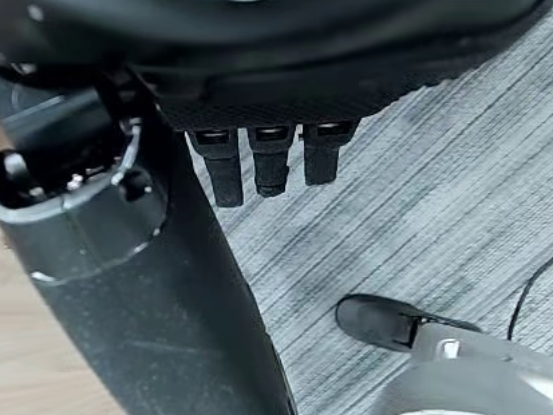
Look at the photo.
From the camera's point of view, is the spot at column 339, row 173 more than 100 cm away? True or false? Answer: False.
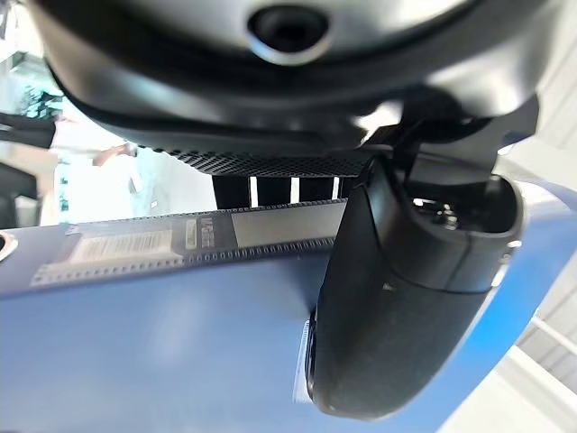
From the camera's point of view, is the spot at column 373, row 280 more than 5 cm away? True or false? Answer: True.
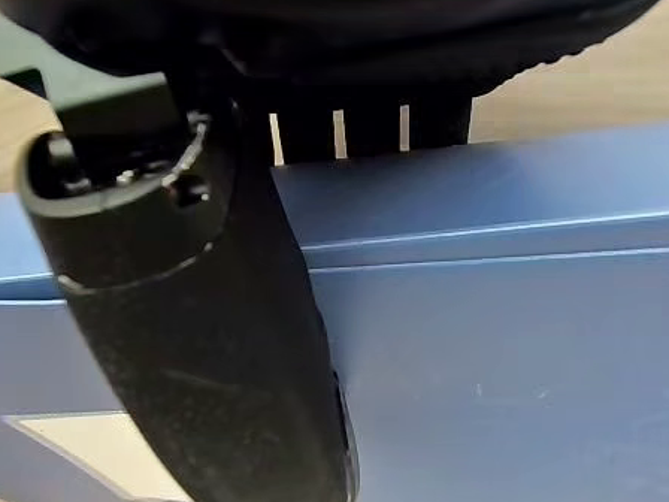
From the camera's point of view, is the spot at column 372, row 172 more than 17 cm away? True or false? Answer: False.
